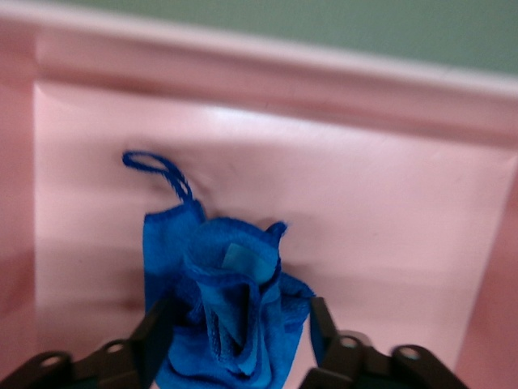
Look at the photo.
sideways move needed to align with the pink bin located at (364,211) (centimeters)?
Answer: 7.9 to the right
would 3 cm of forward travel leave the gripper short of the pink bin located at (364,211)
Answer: Yes
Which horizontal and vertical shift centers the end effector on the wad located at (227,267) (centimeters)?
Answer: 0.6 to the left, then 2.4 up
